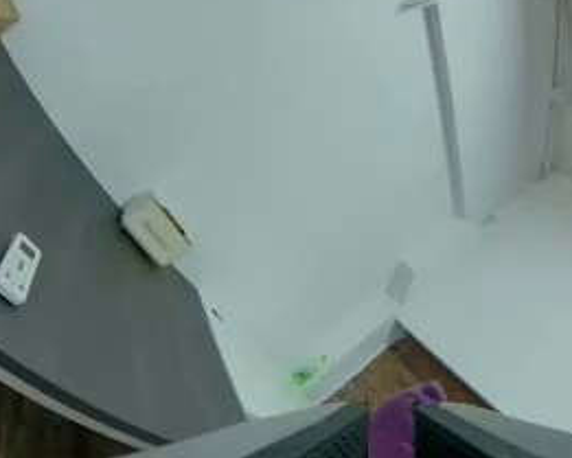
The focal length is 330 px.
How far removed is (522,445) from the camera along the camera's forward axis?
6.0cm

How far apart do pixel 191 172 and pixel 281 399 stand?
0.932 metres

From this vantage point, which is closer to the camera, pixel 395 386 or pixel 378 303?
pixel 395 386

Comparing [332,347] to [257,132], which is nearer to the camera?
[257,132]

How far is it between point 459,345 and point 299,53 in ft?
4.911

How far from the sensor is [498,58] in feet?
4.387

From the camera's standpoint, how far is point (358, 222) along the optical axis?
1.491 m

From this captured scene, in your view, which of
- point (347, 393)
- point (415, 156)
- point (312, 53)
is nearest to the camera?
point (312, 53)

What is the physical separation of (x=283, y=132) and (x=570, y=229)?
1.856 meters

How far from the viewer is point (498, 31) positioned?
1.264 metres

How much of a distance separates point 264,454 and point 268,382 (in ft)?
4.397

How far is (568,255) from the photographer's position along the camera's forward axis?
1469 millimetres

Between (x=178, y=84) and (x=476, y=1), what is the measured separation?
50.87 inches

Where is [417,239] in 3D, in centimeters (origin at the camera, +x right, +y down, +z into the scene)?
(72.3, 5.9, 173.0)

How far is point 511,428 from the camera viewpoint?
6.9 cm

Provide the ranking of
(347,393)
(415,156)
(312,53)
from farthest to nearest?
(347,393)
(415,156)
(312,53)

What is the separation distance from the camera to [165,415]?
21.09 inches

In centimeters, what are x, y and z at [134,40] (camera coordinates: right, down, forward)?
(-44.6, -52.0, 87.8)

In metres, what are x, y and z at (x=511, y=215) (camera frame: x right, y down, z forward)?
(1.484, -0.102, 1.854)

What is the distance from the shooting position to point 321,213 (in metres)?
1.388

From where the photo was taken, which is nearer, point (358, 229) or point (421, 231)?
point (358, 229)

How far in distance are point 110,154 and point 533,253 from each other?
211.0cm

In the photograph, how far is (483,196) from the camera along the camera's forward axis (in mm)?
1749
